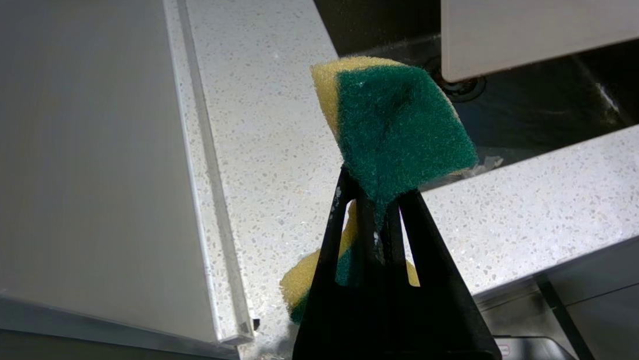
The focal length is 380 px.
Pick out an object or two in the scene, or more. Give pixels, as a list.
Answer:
- green-and-yellow sponge (398, 122)

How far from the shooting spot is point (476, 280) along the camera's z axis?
293 mm

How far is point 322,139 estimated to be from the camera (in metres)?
0.402

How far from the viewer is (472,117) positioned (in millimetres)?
653

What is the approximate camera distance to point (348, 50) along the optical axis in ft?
2.356

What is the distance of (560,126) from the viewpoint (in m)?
0.631

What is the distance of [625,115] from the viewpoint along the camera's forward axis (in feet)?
2.058
